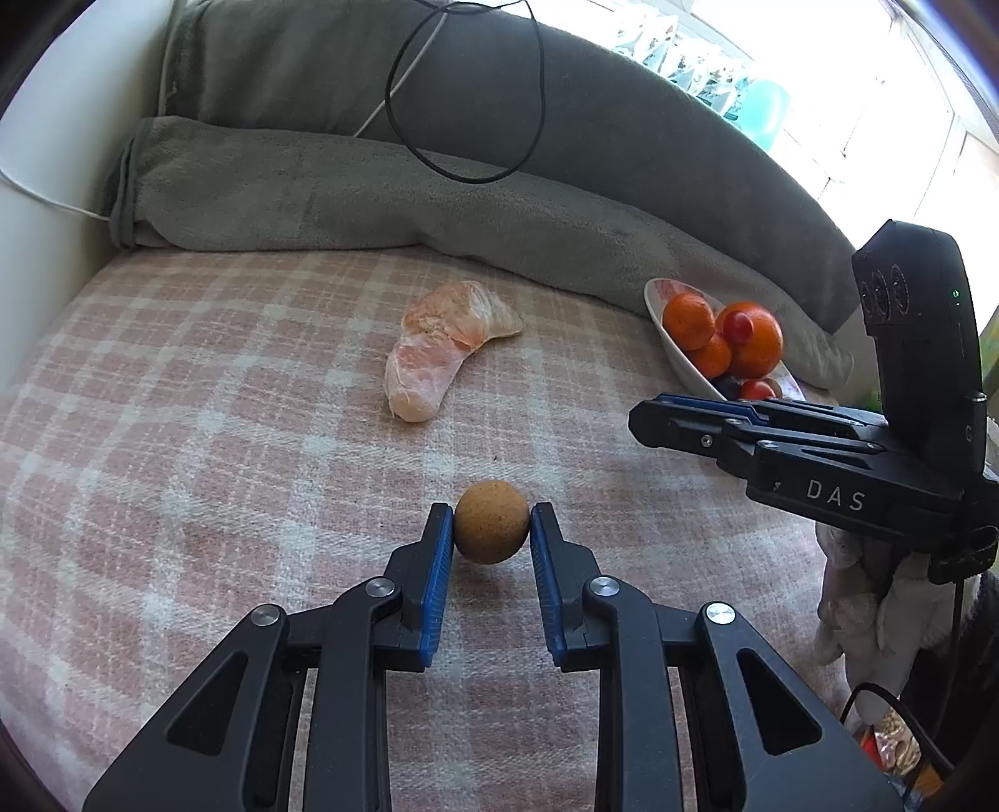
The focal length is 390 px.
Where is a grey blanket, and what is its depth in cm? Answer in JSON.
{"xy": [525, 227], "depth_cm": 24.0}
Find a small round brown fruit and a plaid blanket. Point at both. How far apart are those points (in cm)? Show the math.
Small round brown fruit: pixel (491, 514), depth ≈ 11.3 cm
Plaid blanket: pixel (206, 455), depth ≈ 11.6 cm
Offset across the image ≈ 10.9 cm
Depth offset = 11.6 - 11.3 = 0.3 cm
Straight-line distance = √(offset across the image² + depth offset²) = √(10.9² + 0.3²) = 10.9 cm
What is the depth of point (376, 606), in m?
0.07
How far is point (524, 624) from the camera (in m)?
0.12
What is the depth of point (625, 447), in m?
0.19
